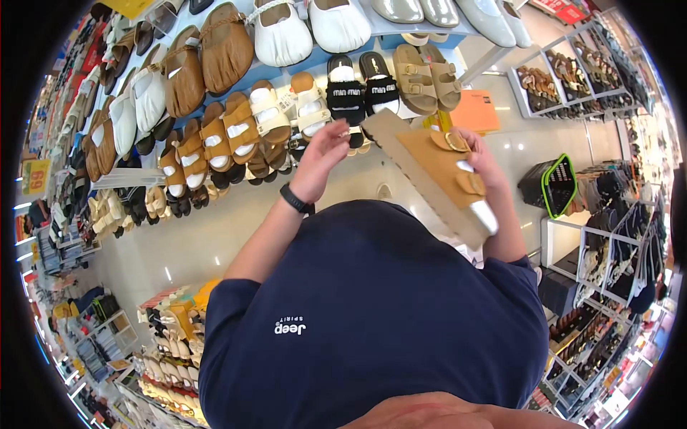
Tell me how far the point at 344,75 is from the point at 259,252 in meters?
0.493

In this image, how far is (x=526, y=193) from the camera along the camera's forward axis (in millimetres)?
1693

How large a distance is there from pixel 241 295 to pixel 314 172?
0.230 m

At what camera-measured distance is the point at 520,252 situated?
0.353 meters

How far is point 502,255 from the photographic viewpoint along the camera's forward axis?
36.0 centimetres

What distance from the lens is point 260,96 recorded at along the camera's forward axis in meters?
0.510

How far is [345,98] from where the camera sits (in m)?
0.546

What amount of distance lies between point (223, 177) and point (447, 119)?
1.099 meters

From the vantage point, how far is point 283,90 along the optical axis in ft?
1.948

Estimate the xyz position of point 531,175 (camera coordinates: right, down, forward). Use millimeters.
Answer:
(1860, -460, 1683)

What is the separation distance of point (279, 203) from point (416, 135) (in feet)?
0.801

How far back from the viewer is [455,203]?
0.739 ft

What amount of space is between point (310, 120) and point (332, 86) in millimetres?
115

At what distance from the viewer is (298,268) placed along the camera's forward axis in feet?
0.991

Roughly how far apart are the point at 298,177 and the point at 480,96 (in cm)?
104.4

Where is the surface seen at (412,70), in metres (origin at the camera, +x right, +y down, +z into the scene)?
(0.169, -0.419, 0.496)

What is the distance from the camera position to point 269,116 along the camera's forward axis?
1.782ft

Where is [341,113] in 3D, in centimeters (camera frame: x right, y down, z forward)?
(-3.1, -30.2, 57.2)
